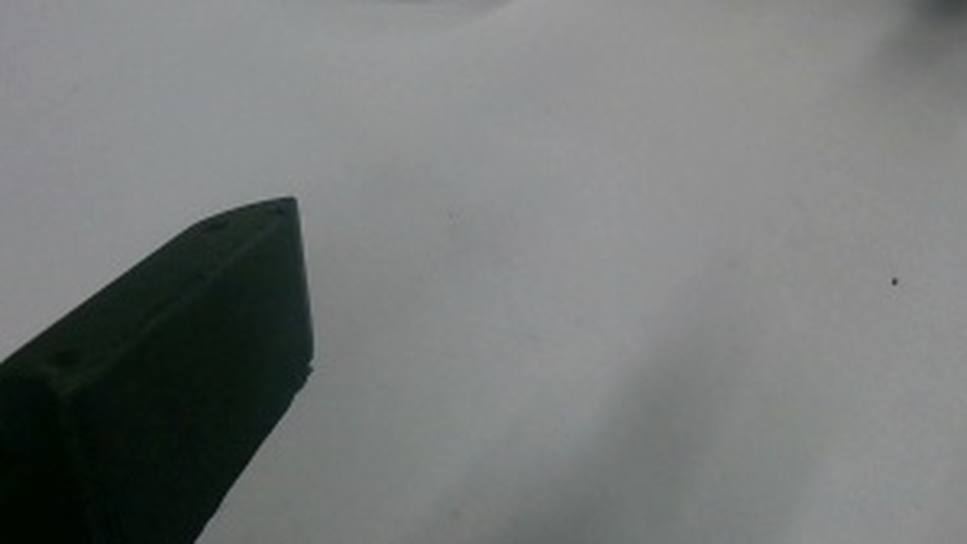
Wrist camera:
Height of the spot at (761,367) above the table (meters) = 0.000
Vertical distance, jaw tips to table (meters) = 0.062
